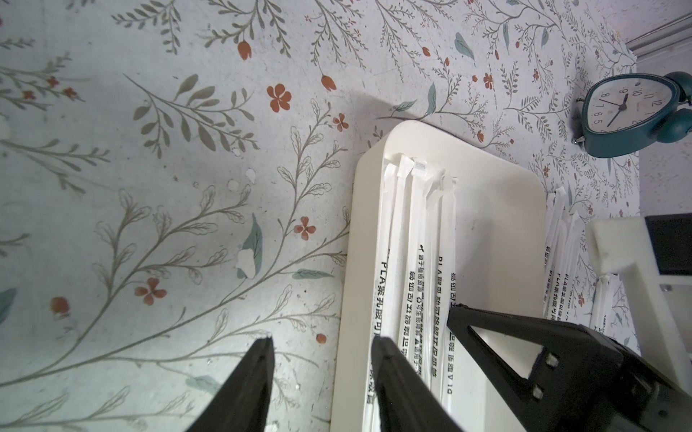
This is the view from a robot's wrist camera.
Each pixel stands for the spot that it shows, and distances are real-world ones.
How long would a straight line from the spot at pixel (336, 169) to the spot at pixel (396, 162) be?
~4.7 cm

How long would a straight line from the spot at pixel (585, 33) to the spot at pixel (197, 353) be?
~61.1 cm

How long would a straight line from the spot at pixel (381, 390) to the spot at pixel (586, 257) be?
~43.4 cm

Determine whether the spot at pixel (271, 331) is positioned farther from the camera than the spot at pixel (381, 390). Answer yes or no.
yes

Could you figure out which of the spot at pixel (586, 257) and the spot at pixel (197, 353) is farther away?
the spot at pixel (586, 257)

